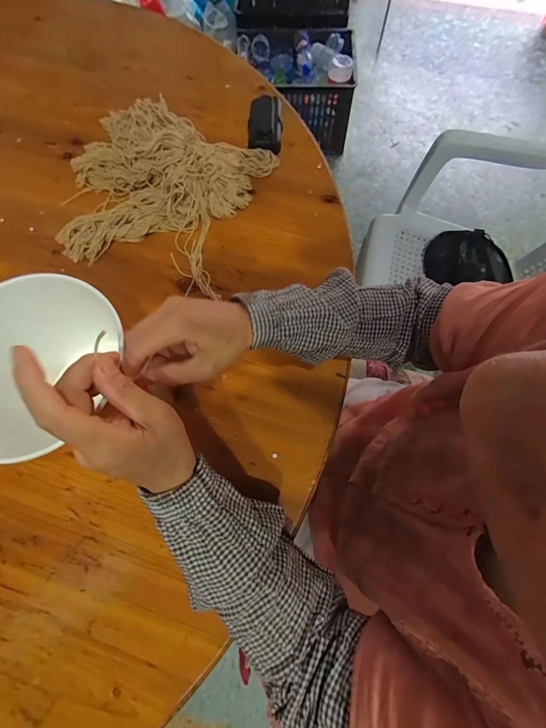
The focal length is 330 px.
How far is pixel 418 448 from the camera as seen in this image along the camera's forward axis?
34.3 centimetres

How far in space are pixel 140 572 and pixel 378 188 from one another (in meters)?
1.608

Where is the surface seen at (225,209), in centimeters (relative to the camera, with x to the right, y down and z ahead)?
(-6.8, -22.0, 46.5)

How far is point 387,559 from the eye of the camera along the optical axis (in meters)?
0.317

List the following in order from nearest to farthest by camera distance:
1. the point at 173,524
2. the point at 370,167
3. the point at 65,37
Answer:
the point at 173,524 → the point at 65,37 → the point at 370,167

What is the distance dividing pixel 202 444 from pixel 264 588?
160mm

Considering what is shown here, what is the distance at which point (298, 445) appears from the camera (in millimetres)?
375

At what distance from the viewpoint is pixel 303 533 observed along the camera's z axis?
510 mm

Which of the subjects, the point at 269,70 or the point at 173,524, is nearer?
the point at 173,524

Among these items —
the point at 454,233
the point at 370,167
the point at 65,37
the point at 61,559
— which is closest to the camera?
the point at 61,559

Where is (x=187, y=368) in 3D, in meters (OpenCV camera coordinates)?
(-0.072, 0.004, 0.275)

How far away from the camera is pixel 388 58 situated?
1690 millimetres

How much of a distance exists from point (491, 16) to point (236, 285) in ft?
8.487

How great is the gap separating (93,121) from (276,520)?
0.667 m

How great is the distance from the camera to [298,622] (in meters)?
0.274

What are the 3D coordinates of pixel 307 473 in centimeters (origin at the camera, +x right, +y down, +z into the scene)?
(3.8, 12.3, 36.5)

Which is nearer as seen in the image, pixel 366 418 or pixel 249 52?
pixel 366 418

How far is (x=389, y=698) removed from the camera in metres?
0.216

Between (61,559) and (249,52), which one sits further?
(249,52)

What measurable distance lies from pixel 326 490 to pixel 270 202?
454mm

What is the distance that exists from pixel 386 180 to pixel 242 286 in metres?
1.357

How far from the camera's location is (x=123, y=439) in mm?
203

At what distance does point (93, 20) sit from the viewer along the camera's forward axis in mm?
626
